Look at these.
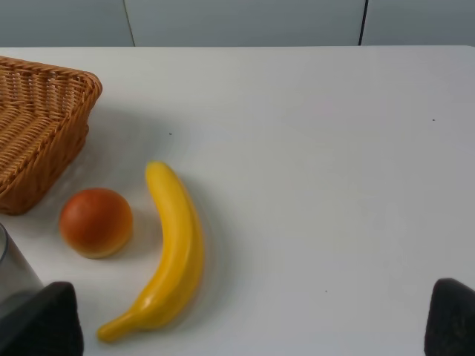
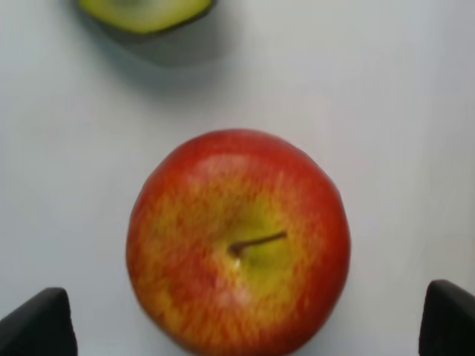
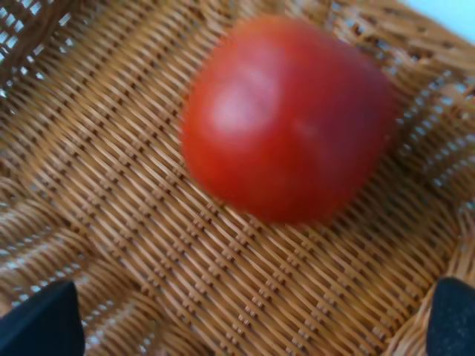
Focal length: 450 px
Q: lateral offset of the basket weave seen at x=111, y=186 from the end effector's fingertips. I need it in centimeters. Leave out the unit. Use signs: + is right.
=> -6.8
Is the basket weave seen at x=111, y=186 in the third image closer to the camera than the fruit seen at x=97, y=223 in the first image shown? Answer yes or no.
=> Yes.
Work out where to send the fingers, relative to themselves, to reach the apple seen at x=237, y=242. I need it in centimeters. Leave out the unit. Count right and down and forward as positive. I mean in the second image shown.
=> (-0.4, -0.3, 2.4)
